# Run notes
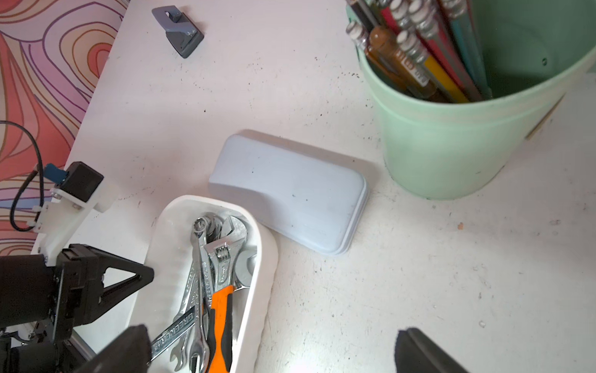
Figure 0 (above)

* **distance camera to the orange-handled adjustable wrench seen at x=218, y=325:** 28 cm
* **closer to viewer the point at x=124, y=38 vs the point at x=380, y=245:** the point at x=380, y=245
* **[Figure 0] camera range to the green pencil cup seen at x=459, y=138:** 15 cm
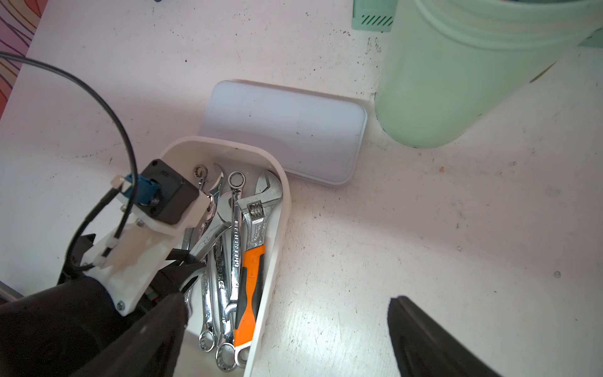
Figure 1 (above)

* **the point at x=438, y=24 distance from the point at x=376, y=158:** 15 cm
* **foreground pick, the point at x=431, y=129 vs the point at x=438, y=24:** the point at x=438, y=24
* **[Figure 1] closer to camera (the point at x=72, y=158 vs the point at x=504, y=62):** the point at x=504, y=62
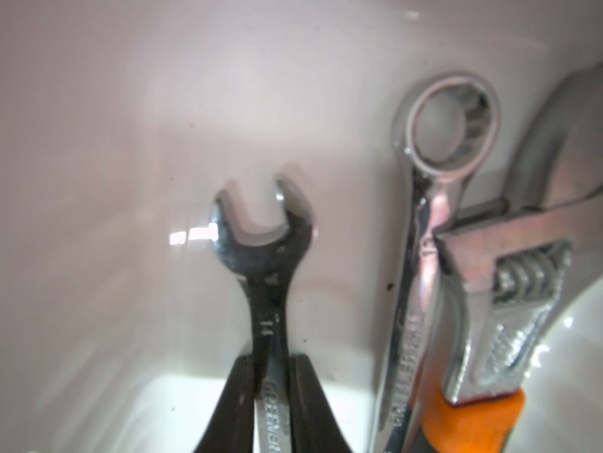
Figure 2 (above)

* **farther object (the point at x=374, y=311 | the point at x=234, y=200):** the point at x=374, y=311
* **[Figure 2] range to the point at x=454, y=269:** 7 cm
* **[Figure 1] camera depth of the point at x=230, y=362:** 25 cm
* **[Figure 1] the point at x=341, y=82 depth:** 28 cm
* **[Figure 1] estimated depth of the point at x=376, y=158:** 25 cm
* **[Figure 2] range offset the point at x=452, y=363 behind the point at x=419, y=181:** 2 cm
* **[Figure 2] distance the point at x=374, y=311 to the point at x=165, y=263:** 8 cm
